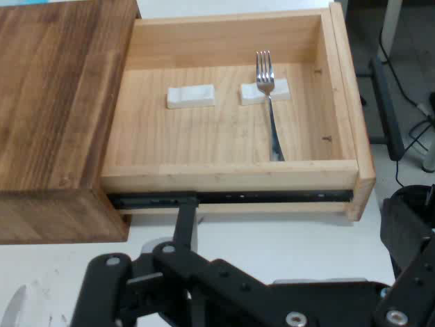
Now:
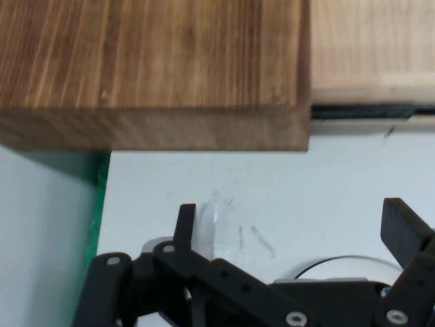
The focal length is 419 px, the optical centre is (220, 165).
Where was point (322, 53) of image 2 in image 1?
[146, 154]
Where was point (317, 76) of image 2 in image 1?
[109, 167]
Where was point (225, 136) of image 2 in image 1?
[39, 224]
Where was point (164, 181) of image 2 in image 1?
out of view
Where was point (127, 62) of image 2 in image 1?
out of view
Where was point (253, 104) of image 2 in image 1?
[42, 188]
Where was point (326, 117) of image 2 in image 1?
[128, 204]
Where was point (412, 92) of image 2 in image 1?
[188, 180]
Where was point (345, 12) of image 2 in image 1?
[170, 123]
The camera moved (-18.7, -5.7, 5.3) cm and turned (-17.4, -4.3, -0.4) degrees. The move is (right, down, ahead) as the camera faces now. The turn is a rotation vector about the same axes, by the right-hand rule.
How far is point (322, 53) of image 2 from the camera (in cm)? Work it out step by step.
Match in image 1: (146, 154)
Lens distortion: small
Corrected for the turn = (146, 154) rotated by (17.4, 4.3, 0.4) degrees = (176, 22)
Disparity in x = 176 - 322 = -146 px
Pixels from centre = 176 - 220 = -44 px
Depth = (focal length * move right - pixels from centre * move ahead) / disparity = (419 * (-18.7) - (-44) * 5.3) / (-146) = (-7835.3 - (-233.2)) / (-146) = -7602.1 / (-146) = 52.1 cm
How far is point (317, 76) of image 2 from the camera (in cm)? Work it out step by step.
Match in image 1: (109, 167)
Lens distortion: small
Corrected for the turn = (109, 167) rotated by (17.4, 4.3, 0.4) degrees = (138, 36)
Disparity in x = 138 - 317 = -179 px
Pixels from centre = 138 - 220 = -82 px
Depth = (focal length * move right - pixels from centre * move ahead) / disparity = (419 * (-18.7) - (-82) * 5.3) / (-179) = (-7835.3 - (-434.6)) / (-179) = -7400.7 / (-179) = 41.3 cm
